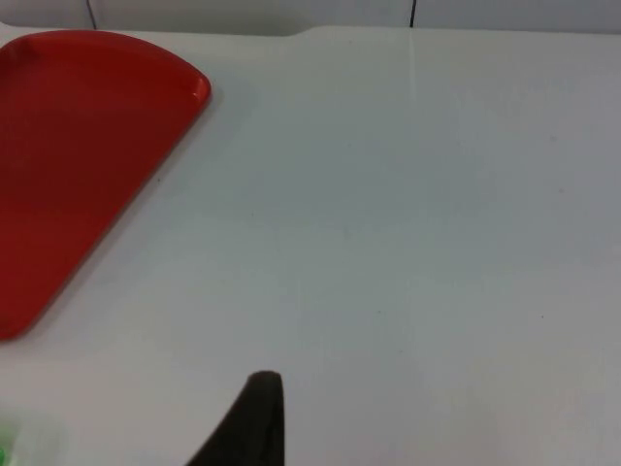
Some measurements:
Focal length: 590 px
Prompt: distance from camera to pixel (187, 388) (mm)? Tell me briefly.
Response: Pixel (187, 388) is at a depth of 418 mm.

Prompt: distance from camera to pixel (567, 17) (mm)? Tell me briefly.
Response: Pixel (567, 17) is at a depth of 705 mm.

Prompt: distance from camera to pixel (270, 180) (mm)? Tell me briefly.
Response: Pixel (270, 180) is at a depth of 552 mm.

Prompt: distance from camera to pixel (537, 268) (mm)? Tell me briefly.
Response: Pixel (537, 268) is at a depth of 484 mm.

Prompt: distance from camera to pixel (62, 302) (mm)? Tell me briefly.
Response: Pixel (62, 302) is at a depth of 466 mm.

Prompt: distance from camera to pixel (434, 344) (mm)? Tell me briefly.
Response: Pixel (434, 344) is at a depth of 439 mm.

